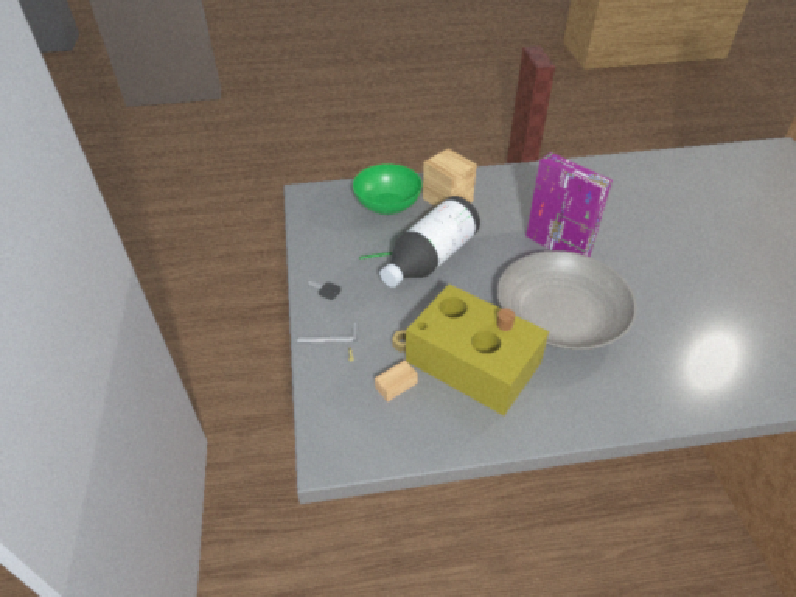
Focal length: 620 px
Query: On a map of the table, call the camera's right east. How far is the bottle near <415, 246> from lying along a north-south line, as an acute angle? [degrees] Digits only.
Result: 39
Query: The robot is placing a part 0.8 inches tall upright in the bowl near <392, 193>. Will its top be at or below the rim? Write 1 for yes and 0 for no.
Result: 1
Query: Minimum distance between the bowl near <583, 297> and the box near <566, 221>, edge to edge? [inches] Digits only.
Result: 0.7
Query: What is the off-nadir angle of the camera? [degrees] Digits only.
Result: 44
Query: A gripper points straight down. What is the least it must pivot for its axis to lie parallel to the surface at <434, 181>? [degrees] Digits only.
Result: 0
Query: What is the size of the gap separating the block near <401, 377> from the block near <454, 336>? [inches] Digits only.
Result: 0.5
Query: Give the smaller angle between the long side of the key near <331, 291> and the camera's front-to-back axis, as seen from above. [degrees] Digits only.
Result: 61
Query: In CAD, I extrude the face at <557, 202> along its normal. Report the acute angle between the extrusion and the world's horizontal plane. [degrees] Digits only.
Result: 0
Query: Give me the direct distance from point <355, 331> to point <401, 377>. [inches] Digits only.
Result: 4.2
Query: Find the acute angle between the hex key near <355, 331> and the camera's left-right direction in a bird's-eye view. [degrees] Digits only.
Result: 2
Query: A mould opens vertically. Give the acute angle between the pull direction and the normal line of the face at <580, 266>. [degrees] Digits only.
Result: 48
